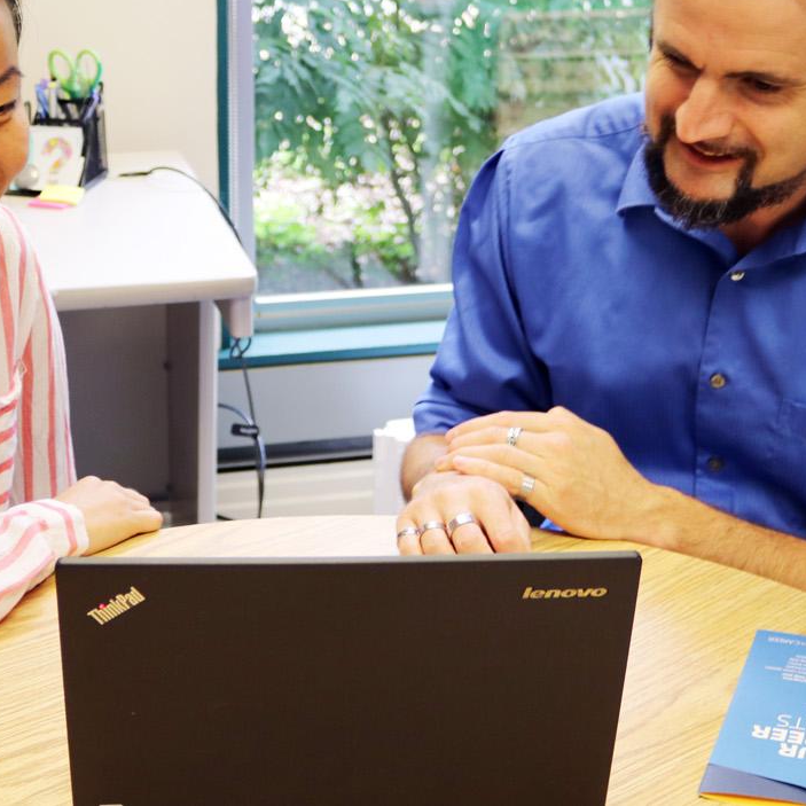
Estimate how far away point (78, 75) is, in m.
2.486
